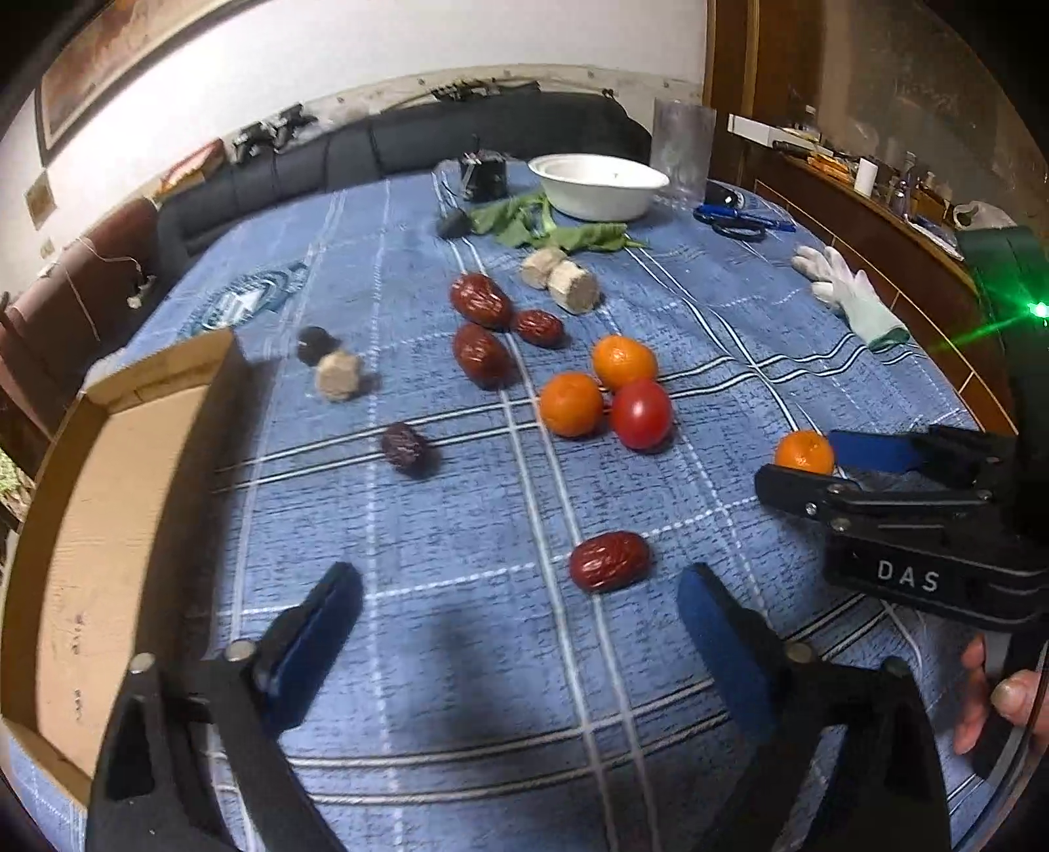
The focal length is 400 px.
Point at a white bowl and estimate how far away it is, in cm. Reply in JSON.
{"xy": [591, 187], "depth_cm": 30.7}
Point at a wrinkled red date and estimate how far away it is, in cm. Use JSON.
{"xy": [613, 560], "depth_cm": 13.6}
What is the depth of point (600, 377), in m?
0.197
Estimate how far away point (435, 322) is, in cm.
25.0
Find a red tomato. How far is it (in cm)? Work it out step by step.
Pixel: (642, 412)
Edges: (624, 387), (660, 442)
Apparent size = sqrt((660 - 624)**2 + (442 - 387)**2) = 66 px
Real size ~ 3.0 cm
Distance from the camera = focal length * real size / apparent size = 400 * 3.0 / 66 = 18.2 cm
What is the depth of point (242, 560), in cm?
15.1
